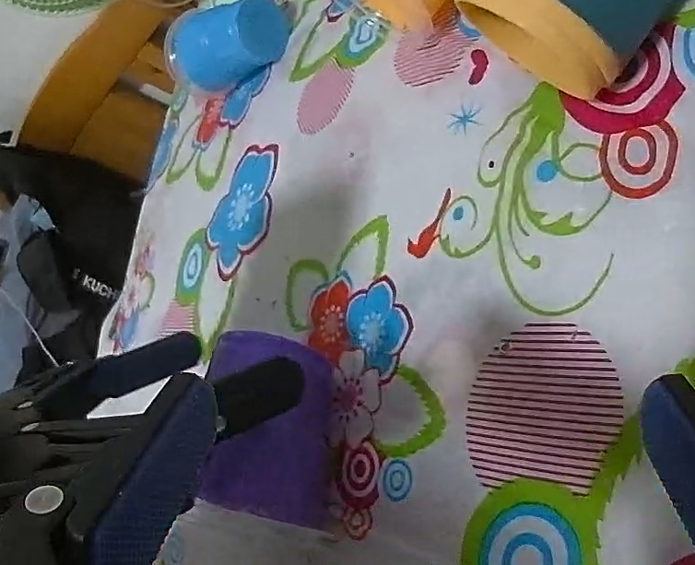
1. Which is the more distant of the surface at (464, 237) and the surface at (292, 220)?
That would be the surface at (292, 220).
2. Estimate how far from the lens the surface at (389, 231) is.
The depth is 249 millimeters.
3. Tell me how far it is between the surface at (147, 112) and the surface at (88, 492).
That's roughly 967 millimeters.
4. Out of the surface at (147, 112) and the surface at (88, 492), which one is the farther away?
Farther: the surface at (147, 112)
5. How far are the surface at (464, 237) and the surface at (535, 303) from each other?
Best guess: 44 millimeters.
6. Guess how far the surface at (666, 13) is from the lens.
I'd estimate 164 millimeters.
